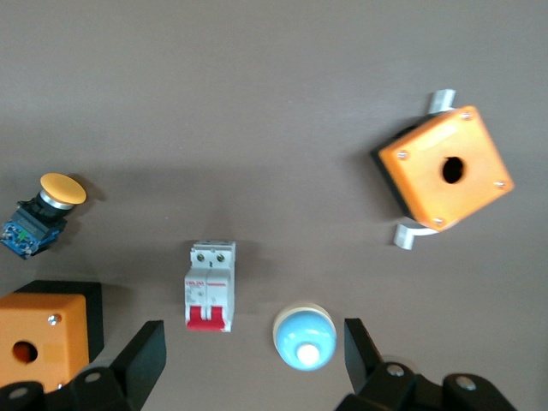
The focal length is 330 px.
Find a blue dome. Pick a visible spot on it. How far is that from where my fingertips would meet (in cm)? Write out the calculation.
Where the fingertips would meet: at (254, 327), depth ~ 16.4 cm
Blue dome: at (304, 336), depth ~ 31.1 cm
Ahead = object depth - fingertip depth = 31.1 - 16.4 = 14.7 cm
Right of the fingertips ~ 3.7 cm
Down from the fingertips ~ 6.3 cm
Straight-line distance = sqrt(ahead**2 + right**2 + down**2) = sqrt(14.7**2 + 3.7**2 + 6.3**2) = 16.4 cm
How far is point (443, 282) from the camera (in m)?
0.345
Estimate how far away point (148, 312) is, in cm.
34.3
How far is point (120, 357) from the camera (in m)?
0.118
